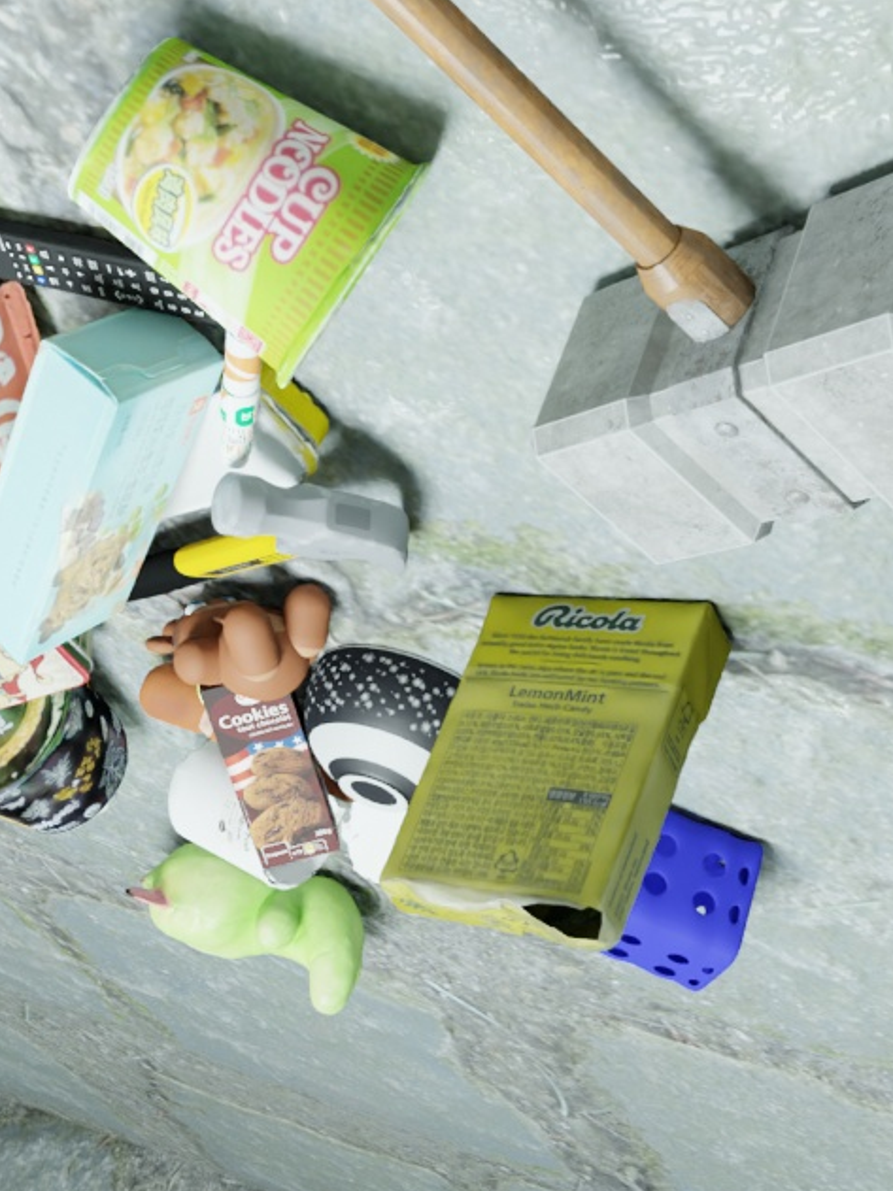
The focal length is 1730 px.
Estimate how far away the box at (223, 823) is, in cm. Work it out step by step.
Opposite edges: (167, 790), (389, 856)
Real span: about 15.6 cm
Span in pixels = sqrt((389 - 167)^2 + (856 - 790)^2) = 232 px
Distance = focal length * real span / span in pixels = 1730 * 15.6 / 232 = 116.3 cm
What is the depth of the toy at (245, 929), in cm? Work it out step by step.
Opposite edges: (151, 871), (359, 977)
Real span: about 18.5 cm
Span in pixels = sqrt((359 - 151)^2 + (977 - 871)^2) = 233 px
Distance = focal length * real span / span in pixels = 1730 * 18.5 / 233 = 137.4 cm
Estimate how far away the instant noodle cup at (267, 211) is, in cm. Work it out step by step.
Opposite edges: (106, 110), (359, 280)
Real span: about 11.2 cm
Span in pixels = sqrt((359 - 106)^2 + (280 - 110)^2) = 305 px
Distance = focal length * real span / span in pixels = 1730 * 11.2 / 305 = 63.5 cm
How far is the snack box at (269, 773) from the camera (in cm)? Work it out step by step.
Opposite edges: (208, 686), (285, 884)
Real span: about 13.0 cm
Span in pixels = sqrt((285 - 208)^2 + (884 - 686)^2) = 212 px
Distance = focal length * real span / span in pixels = 1730 * 13.0 / 212 = 106.1 cm
